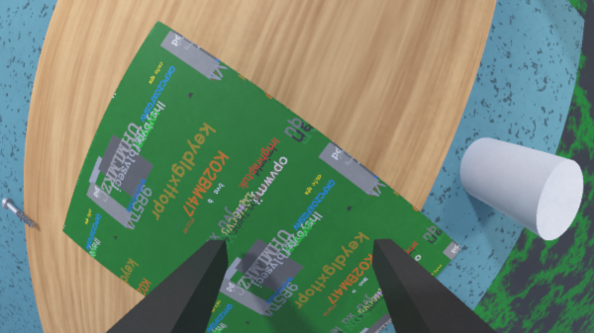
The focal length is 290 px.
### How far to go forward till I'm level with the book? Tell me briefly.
Still 1.8 cm.

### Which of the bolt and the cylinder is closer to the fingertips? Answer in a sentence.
It's the cylinder that's closer.

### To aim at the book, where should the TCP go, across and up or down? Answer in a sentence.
Move 2.5 cm to the left and 2.3 cm up.

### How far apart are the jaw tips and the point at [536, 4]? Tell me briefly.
Looks like 22.2 cm.

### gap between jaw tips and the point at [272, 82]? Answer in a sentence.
Distance is 8.1 cm.

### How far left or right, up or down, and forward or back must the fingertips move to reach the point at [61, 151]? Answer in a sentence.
Go 15.1 cm to the left, 4.4 cm up and 2.6 cm forward.

